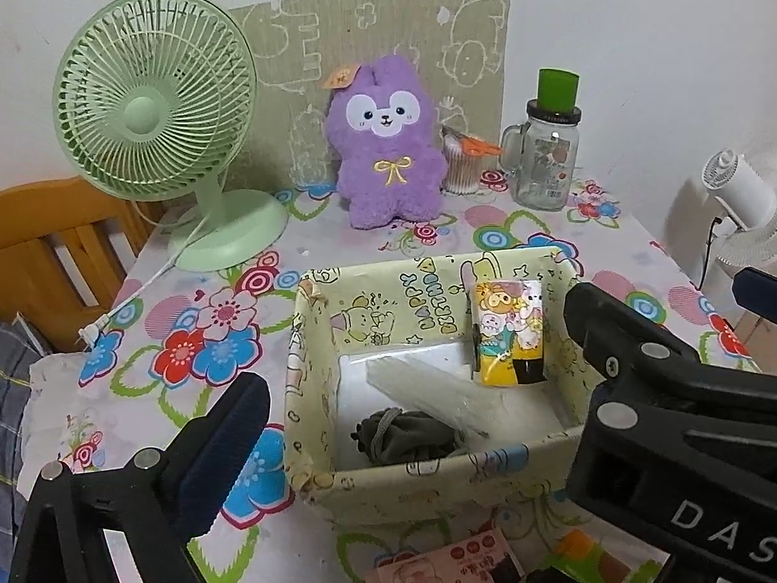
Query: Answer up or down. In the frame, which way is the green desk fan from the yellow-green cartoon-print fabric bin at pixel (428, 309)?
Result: up
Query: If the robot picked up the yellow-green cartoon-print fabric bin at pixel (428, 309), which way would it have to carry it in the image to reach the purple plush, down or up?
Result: up
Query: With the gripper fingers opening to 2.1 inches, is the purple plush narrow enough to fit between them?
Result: No
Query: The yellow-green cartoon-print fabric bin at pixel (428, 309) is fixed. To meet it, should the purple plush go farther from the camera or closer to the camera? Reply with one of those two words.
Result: closer
